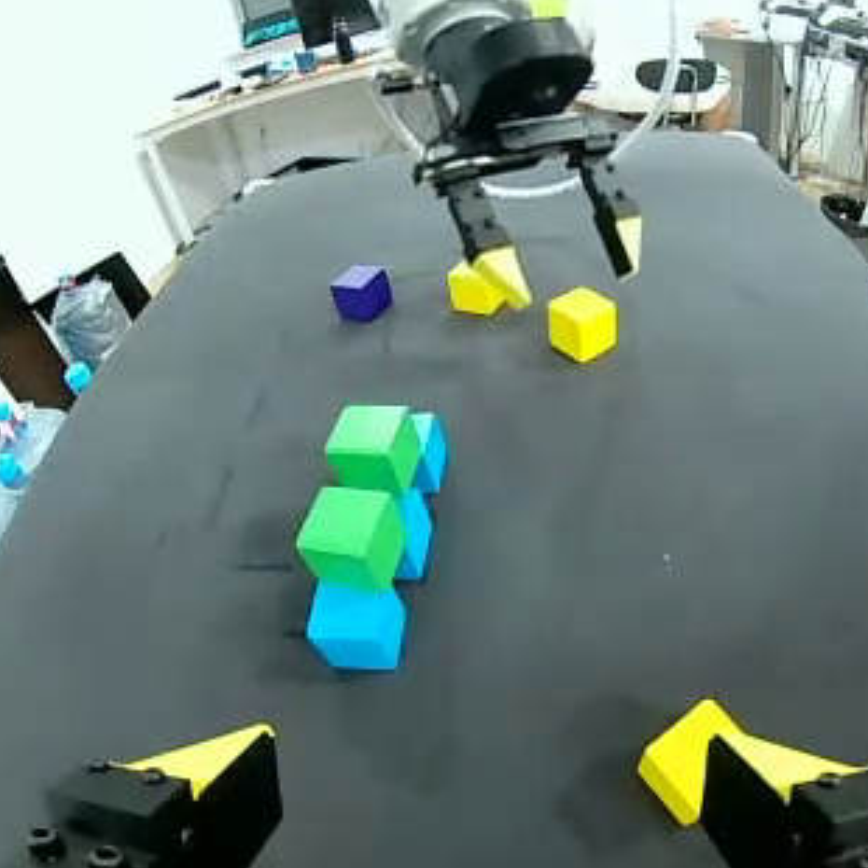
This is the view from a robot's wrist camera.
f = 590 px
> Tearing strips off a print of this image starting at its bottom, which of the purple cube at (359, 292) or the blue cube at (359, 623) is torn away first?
the blue cube
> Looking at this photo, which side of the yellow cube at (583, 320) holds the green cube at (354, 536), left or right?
left
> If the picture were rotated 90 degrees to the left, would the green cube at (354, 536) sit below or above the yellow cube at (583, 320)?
below
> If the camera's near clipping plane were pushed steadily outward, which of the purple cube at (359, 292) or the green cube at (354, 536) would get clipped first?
the green cube
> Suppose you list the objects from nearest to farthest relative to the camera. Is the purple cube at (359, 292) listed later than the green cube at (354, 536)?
yes
